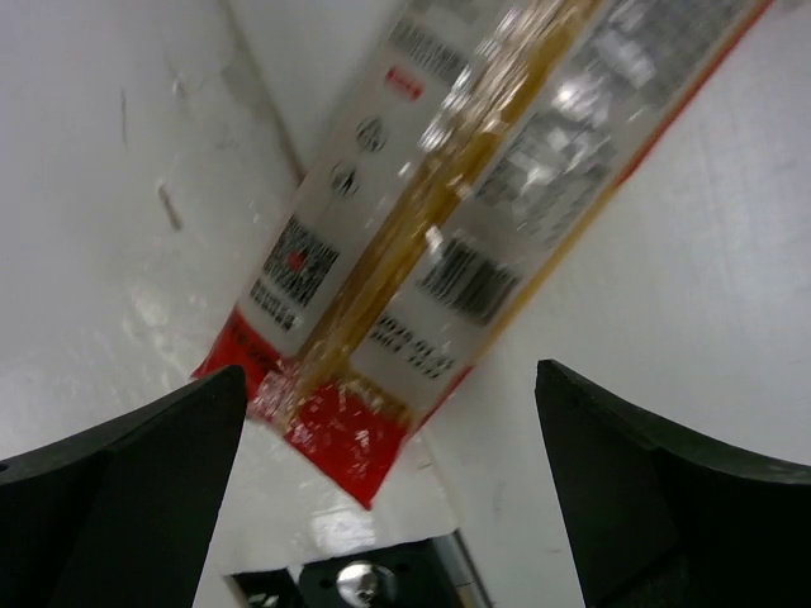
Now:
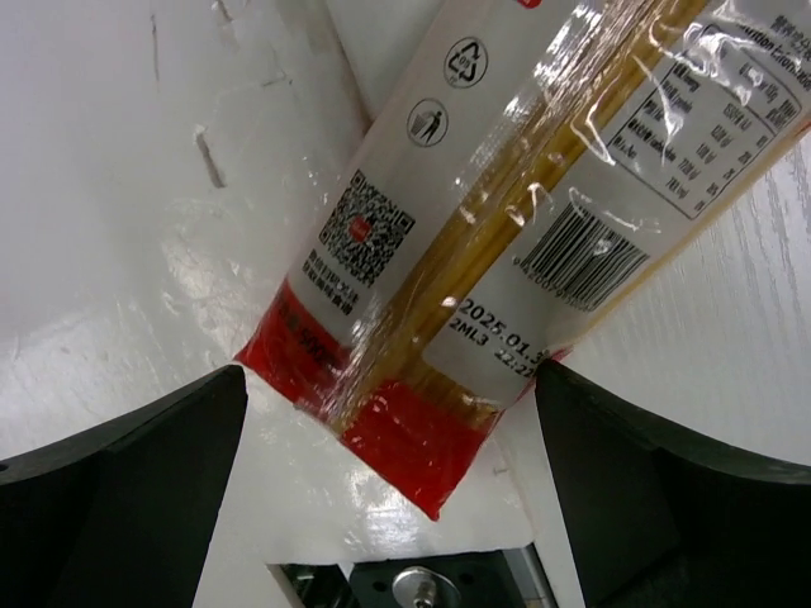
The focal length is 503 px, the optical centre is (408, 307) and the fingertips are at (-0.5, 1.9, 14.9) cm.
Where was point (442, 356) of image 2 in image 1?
[366, 362]
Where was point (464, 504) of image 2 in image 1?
[397, 500]
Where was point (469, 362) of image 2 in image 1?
[388, 367]
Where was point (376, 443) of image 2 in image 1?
[315, 440]
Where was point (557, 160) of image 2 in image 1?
[442, 207]
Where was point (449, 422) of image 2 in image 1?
[376, 419]
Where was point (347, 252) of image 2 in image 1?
[286, 280]
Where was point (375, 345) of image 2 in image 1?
[311, 354]
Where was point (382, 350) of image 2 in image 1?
[316, 358]
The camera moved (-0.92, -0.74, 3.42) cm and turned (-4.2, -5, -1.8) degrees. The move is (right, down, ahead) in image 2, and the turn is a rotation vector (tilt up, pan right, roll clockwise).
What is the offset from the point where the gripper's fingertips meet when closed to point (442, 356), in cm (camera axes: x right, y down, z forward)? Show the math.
In image 1: (366, 362)
Lens distortion: small
With the camera's turn undone = (366, 362) rotated by (4.2, 5, 1.8) degrees = (409, 324)
Parallax in x = 409 - 442 = -33 px
Pixels from centre = 409 - 408 = 1 px
Depth = (focal length × move right - pixels from centre × move ahead) / parallax = (503 × (-0.92) - 1 × 3.42) / (-33) = (-462.76 - 3.42) / (-33) = -466.18 / (-33) = 14.1 cm
Right of the camera = (x - centre x) × depth / focal length = (442 - 408) × 14.1 / 503 = 1.0 cm
Down from the camera = (y - centre y) × depth / focal length = (356 - 307) × 14.1 / 503 = 1.4 cm
Offset = (right, down, depth) - fingertips = (1.0, 1.4, 14.1) - (-0.5, 1.9, 14.9) = (1.5, -0.5, -0.8) cm
Between the fingers? yes
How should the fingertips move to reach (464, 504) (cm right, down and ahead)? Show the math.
In image 1: (397, 500)
Lens distortion: small
With the camera's turn undone = (397, 500) rotated by (4.2, 5, 1.8) degrees = (435, 459)
Parallax in y = 459 - 504 = -45 px
Pixels from centre = 459 - 307 = 152 px
Depth = (focal length × move down - pixels from centre × move ahead) / parallax = (503 × (-0.74) - 152 × 3.42) / (-45) = (-372.22 - 519.84) / (-45) = -892.06 / (-45) = 19.8 cm
Right of the camera = (x - centre x) × depth / focal length = (464 - 408) × 19.8 / 503 = 2.2 cm
Down from the camera = (y - centre y) × depth / focal length = (504 - 307) × 19.8 / 503 = 7.8 cm
Offset = (right, down, depth) - fingertips = (2.2, 7.8, 19.8) - (-0.5, 1.9, 14.9) = (2.7, 5.9, 4.9) cm
Between the fingers? no
